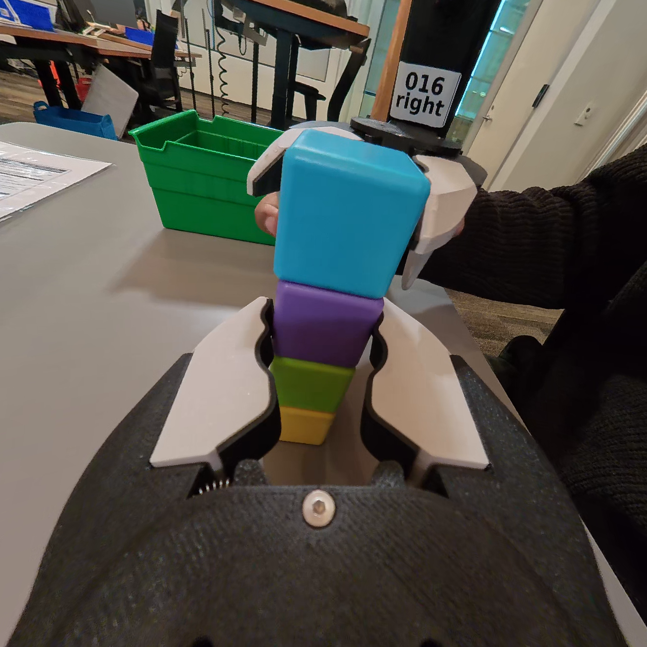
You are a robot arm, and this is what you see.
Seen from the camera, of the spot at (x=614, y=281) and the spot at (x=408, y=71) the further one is the spot at (x=614, y=281).
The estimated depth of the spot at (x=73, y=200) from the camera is 35.1 cm.
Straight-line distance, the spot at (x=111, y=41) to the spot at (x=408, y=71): 389.8 cm.
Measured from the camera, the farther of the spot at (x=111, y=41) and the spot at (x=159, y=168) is the spot at (x=111, y=41).
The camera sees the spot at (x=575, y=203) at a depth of 27.1 cm.
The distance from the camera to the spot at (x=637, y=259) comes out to 25.8 cm.
